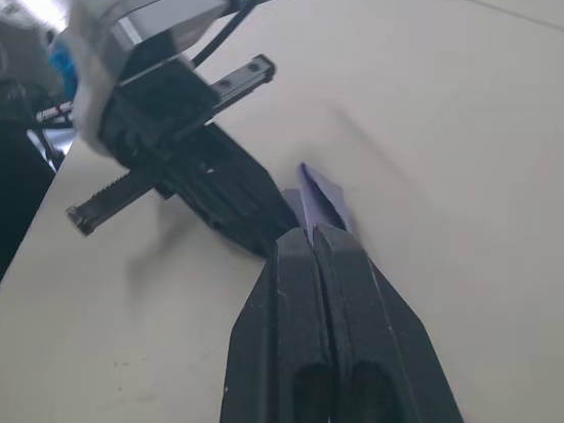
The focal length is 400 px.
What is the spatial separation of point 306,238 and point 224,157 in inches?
4.21

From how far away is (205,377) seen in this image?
0.157m

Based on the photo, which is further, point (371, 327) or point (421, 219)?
point (421, 219)

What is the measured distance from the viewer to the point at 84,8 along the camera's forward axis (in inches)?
5.02

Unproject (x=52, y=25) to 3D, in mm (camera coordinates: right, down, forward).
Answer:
(-123, -100, 208)

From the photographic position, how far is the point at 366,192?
0.213 metres

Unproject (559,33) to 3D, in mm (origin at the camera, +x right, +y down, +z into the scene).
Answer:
(201, -129, 284)

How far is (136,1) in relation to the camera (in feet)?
0.412

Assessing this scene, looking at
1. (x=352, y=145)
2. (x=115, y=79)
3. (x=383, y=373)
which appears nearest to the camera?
(x=383, y=373)

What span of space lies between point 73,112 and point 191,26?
81 mm

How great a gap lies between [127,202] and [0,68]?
6.13 inches

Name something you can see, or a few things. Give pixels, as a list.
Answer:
- sheet (324, 194)

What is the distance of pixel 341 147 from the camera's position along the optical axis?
9.77 inches

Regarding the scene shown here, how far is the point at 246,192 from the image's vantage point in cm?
17.8

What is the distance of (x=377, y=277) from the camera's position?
72 millimetres

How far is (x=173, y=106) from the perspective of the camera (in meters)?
0.171

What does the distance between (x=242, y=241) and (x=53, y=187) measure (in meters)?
0.228

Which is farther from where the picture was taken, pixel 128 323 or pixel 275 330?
pixel 128 323
